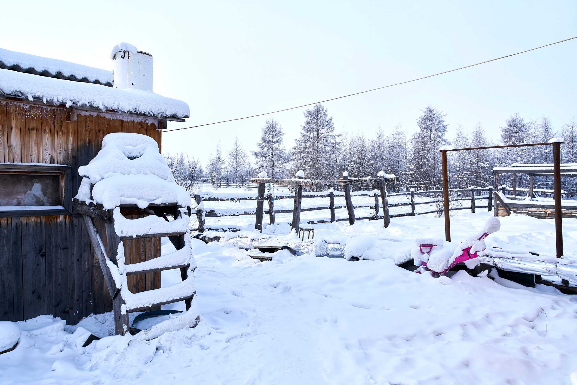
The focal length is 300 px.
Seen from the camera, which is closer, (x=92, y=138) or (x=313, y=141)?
(x=92, y=138)

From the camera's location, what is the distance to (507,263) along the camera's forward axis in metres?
4.30

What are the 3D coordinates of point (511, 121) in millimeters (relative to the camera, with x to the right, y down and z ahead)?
(22506, -7200, 30359)

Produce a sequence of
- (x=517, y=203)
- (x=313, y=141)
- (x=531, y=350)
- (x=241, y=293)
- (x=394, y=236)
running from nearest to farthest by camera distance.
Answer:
(x=531, y=350) < (x=241, y=293) < (x=394, y=236) < (x=517, y=203) < (x=313, y=141)

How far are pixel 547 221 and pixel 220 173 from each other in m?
42.6

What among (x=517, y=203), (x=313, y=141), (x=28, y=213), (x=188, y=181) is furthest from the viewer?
(x=313, y=141)

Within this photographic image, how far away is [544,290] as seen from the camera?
4.05 m

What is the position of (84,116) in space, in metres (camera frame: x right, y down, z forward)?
(-2.41, -0.89, 3.56)

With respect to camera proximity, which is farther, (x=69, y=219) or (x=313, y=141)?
(x=313, y=141)

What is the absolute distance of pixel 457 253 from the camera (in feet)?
13.8

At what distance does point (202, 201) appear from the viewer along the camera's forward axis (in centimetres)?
834

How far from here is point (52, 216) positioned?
340 centimetres

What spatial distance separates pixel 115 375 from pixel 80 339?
2.50ft

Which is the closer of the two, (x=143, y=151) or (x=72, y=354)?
(x=72, y=354)

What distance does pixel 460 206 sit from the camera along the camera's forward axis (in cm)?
1641

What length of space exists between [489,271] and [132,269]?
4.72 m

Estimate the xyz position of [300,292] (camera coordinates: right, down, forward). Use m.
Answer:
(0.18, 1.42, 4.27)

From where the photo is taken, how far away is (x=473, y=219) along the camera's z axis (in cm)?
1095

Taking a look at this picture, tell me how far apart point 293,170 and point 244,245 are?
78.8ft

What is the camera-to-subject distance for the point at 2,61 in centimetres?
375

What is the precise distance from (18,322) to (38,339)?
506 mm

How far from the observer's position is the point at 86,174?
3.08 m

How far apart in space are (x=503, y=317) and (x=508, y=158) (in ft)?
104
